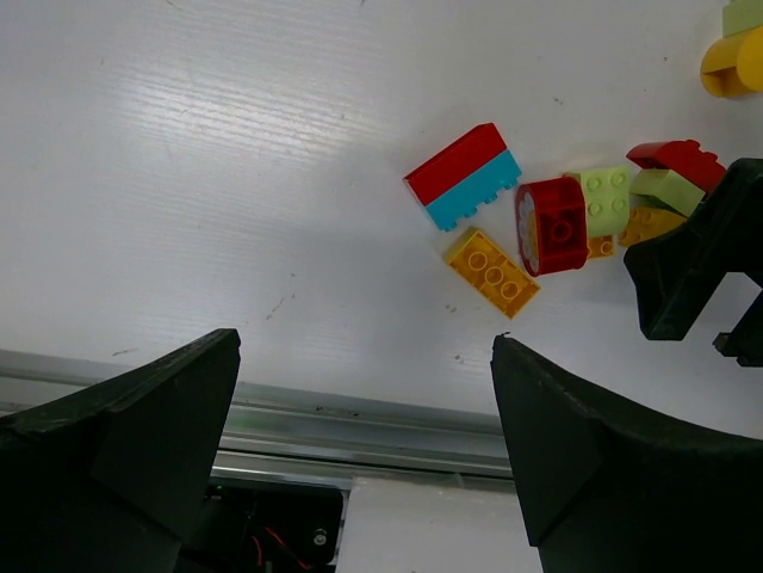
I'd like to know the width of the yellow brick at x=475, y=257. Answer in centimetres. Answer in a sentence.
The yellow brick at x=475, y=257 measures 2.9 cm across.
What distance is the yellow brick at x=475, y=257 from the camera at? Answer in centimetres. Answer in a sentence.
From the lens, the yellow brick at x=475, y=257 is about 32.4 cm away.
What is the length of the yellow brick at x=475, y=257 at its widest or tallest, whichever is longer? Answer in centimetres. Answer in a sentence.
Physically, the yellow brick at x=475, y=257 is about 6.7 cm in length.
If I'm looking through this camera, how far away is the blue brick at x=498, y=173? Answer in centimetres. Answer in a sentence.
Relative to the camera, the blue brick at x=498, y=173 sits at a depth of 29.5 cm.
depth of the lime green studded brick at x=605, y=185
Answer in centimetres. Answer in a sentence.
Looking through the camera, the lime green studded brick at x=605, y=185 is about 29.5 cm away.
